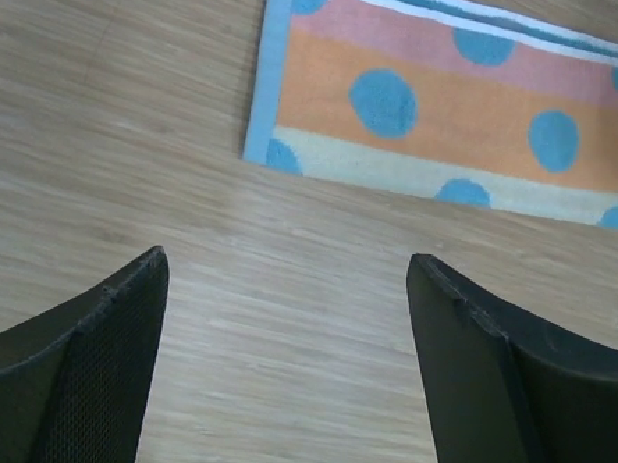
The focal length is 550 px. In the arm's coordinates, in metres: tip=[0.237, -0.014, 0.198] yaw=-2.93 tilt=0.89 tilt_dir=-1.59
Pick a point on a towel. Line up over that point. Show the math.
Towel: at (401, 88)
Spot straight below the gripper: (212, 220)
Error right in the picture ≈ 0.121 m
Error up in the picture ≈ 0.084 m
Picture right, in the arm's axes = (cos(yaw), sin(yaw)) = (cos(-2.93), sin(-2.93)) = (-0.978, -0.210)
Picture up, in the arm's axes = (-sin(yaw), cos(yaw)) = (0.210, -0.978)
Move = error right × picture right + error up × picture up = 0.121 × (-0.978, -0.210) + 0.084 × (0.210, -0.978) = (-0.101, -0.108) m
New position = tip + move = (0.237, -0.014) + (-0.101, -0.108) = (0.136, -0.122) m
Distance to move = √((-0.101)² + (-0.108)²) = 0.148 m
Lined up before moving (within 0.02 m)? 0.148 ≥ 0.02, so no
